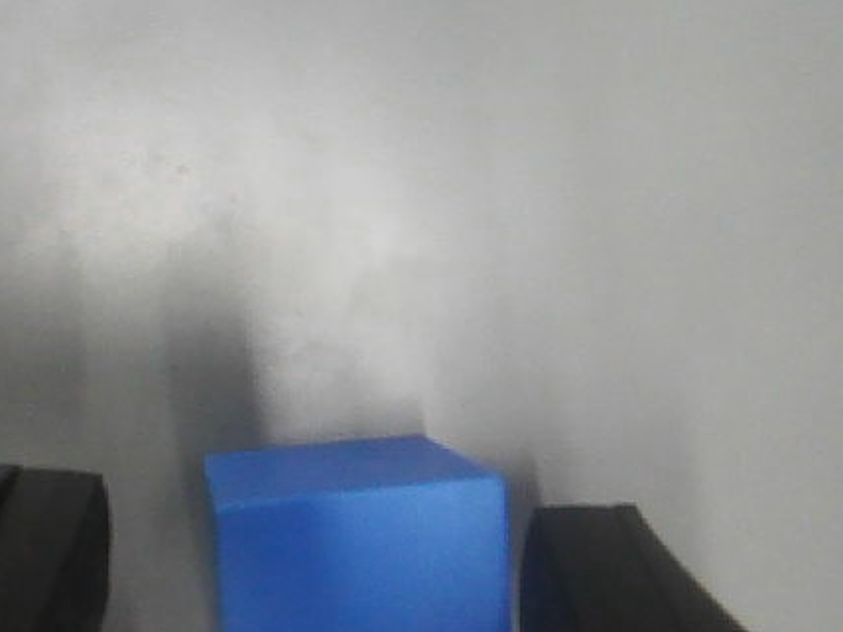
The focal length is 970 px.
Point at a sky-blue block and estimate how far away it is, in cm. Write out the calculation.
Pixel: (363, 550)
Opposite edges: (219, 624), (508, 604)
Span in pixels = √((508 - 219)² + (624 - 604)²) = 290 px
Actual span ≈ 3.5 cm
Distance = focal length × actual span / span in pixels = 970 × 3.5 / 290 = 11.7 cm
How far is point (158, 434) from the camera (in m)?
0.143
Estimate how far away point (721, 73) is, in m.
0.159
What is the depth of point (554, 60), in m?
0.153
